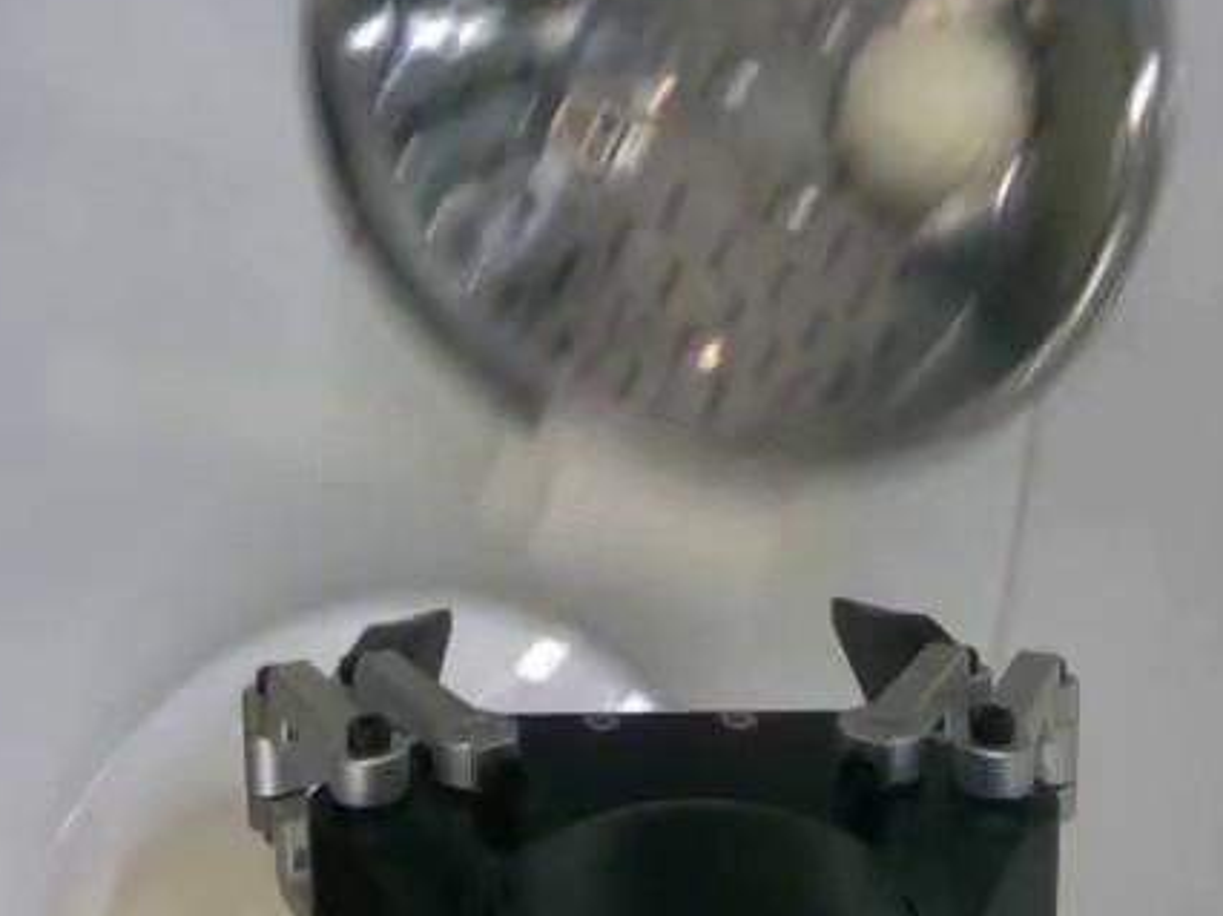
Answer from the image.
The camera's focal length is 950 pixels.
Measured side to side, is the baozi larger than 4 centimetres? Answer: Yes
The baozi is how far from the camera (cm)? Answer: That's 35 centimetres.
The steamer is how far from the camera (cm)? Answer: 33 centimetres.
